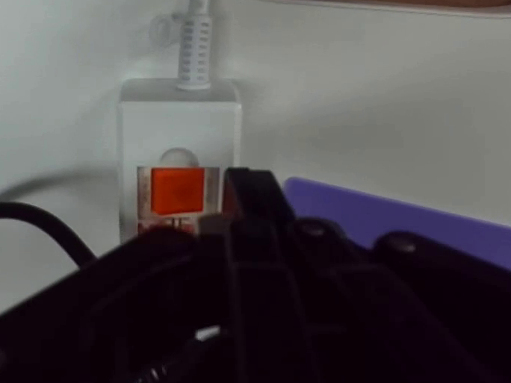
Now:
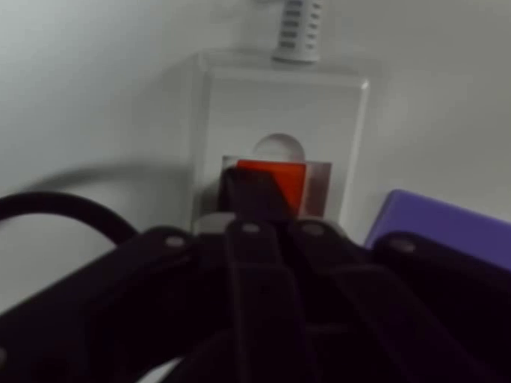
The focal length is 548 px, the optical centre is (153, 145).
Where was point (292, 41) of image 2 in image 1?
[187, 75]
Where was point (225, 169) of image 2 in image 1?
[140, 177]
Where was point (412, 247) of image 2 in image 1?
on the gripper
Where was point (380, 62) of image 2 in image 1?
[267, 80]
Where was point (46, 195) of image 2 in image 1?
[5, 204]
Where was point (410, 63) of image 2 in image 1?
[290, 79]
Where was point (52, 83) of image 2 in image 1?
[8, 113]
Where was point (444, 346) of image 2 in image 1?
on the gripper
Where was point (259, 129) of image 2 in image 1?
[162, 145]
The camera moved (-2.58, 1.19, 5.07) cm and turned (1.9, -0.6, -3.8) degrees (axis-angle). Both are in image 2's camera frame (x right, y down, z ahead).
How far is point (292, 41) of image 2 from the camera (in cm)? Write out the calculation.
Same point in image 1: (187, 75)
Lens distortion: small
Without the rotation = (187, 75) rotated by (-1.9, 0.6, 3.8) degrees = (197, 96)
Parallax in x = 197 - 292 = -95 px
Pixels from centre = 197 - 153 = 44 px
Depth = (focal length * move right - pixels from centre * move ahead) / parallax = (548 * (-2.58) - 44 * 5.07) / (-95) = (-1413.84 - 223.08) / (-95) = -1636.92 / (-95) = 17.2 cm
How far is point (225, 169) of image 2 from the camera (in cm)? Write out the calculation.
Same point in image 1: (140, 177)
Lens distortion: small
Without the rotation = (140, 177) rotated by (-1.9, 0.6, 3.8) degrees = (143, 195)
Parallax in x = 143 - 225 = -82 px
Pixels from centre = 143 - 153 = -10 px
Depth = (focal length * move right - pixels from centre * move ahead) / parallax = (548 * (-2.58) - (-10) * 5.07) / (-82) = (-1413.84 - (-50.7)) / (-82) = -1363.14 / (-82) = 16.6 cm
